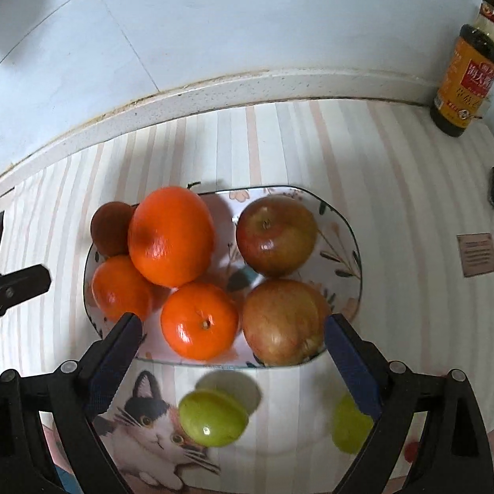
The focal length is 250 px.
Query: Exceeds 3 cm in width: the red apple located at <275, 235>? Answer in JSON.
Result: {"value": true}
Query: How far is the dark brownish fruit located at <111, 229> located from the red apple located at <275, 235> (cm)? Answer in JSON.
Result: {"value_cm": 14.8}
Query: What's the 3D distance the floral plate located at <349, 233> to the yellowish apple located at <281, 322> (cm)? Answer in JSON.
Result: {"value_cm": 10.2}
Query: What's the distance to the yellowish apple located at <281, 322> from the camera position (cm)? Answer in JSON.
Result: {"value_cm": 14.9}
